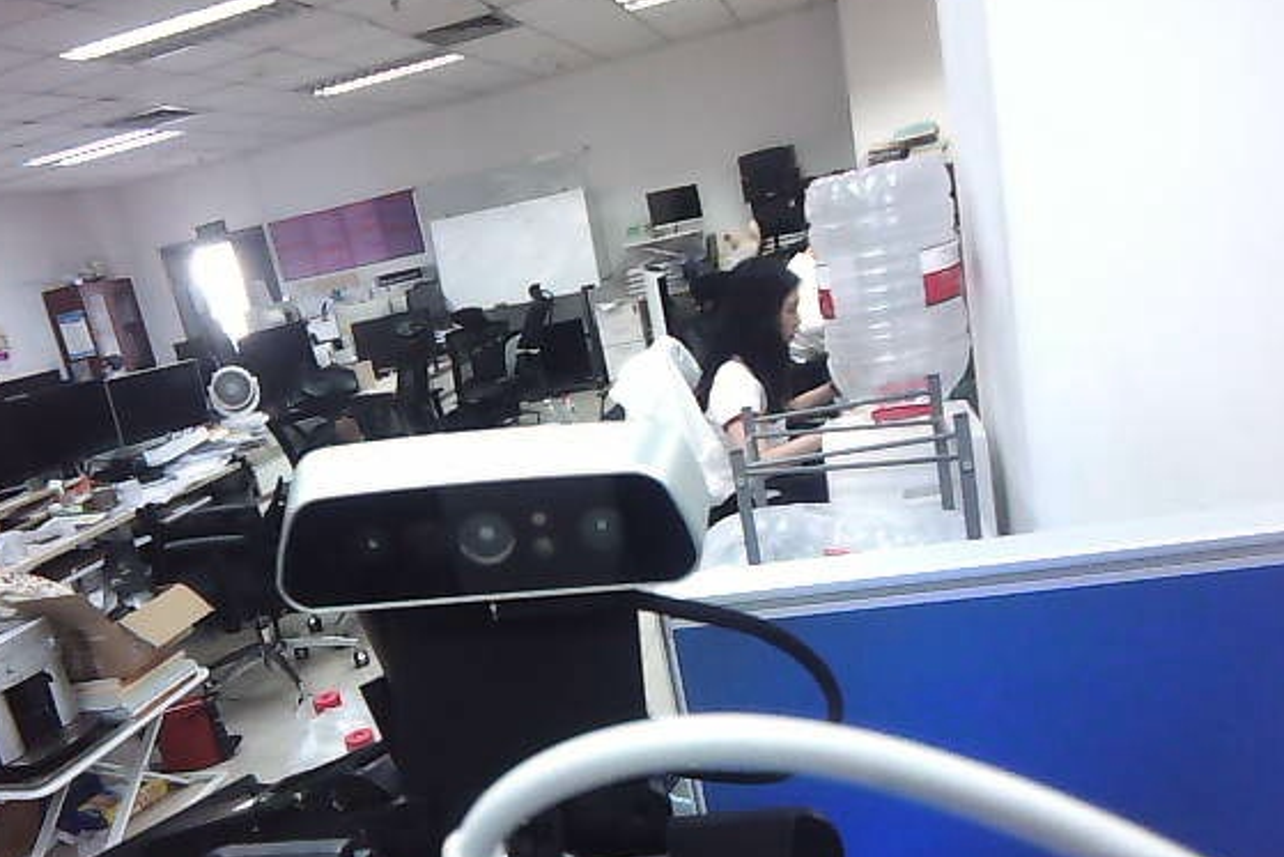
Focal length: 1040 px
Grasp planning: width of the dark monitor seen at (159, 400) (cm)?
I'd put it at 25 cm.
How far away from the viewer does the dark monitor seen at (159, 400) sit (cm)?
It's roughly 418 cm from the lens.
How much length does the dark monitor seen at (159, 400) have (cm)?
I'd guess 38 cm.
